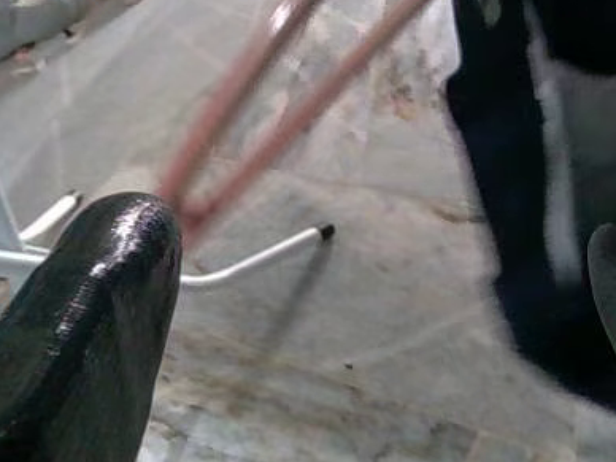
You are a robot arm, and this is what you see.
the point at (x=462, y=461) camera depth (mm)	763
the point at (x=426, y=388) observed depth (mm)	829
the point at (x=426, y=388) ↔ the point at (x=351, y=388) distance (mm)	99
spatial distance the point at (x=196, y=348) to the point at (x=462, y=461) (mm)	422
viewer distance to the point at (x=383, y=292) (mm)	927
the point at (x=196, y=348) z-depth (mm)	982
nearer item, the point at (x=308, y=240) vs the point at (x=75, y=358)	point at (x=75, y=358)
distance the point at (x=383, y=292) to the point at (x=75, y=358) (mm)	876
